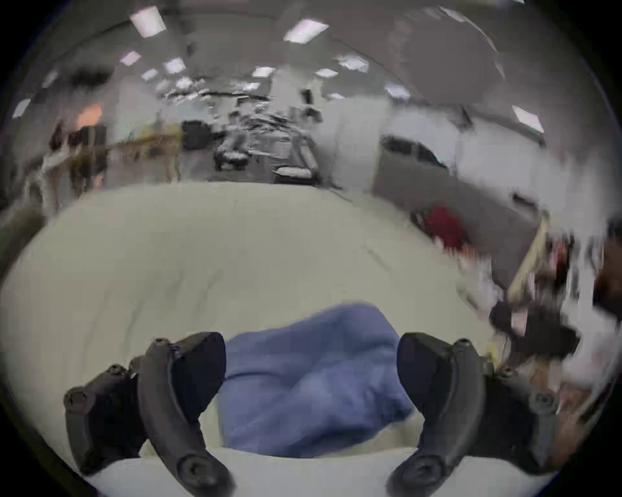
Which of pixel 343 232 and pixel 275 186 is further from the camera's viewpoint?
pixel 275 186

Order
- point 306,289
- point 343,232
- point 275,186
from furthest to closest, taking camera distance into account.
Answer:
point 275,186 → point 343,232 → point 306,289

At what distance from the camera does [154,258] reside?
0.289 metres

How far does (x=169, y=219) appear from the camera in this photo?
0.430 m

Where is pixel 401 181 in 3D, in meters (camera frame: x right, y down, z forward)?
(0.580, -0.436, 1.047)

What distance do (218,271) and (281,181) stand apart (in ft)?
7.574

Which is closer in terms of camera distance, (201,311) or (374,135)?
(201,311)

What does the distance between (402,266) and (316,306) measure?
0.375 m

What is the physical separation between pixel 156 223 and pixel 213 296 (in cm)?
33.2

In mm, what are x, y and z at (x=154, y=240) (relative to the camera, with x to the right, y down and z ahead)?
(-371, -20, 333)

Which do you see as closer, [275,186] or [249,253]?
[249,253]

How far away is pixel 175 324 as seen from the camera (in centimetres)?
20.2

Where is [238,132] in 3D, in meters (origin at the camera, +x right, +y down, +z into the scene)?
(-1.409, -2.268, 2.948)

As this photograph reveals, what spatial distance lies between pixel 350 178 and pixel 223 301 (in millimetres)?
3090

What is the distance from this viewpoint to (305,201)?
0.892 metres

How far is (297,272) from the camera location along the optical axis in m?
0.397

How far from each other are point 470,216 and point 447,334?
656mm

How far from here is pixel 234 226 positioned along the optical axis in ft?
1.615

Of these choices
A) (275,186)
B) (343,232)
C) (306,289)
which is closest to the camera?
(306,289)

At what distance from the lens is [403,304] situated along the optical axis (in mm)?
391

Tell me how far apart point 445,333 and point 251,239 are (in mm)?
541

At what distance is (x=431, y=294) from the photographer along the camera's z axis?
1.493 ft

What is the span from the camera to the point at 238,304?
0.276 metres
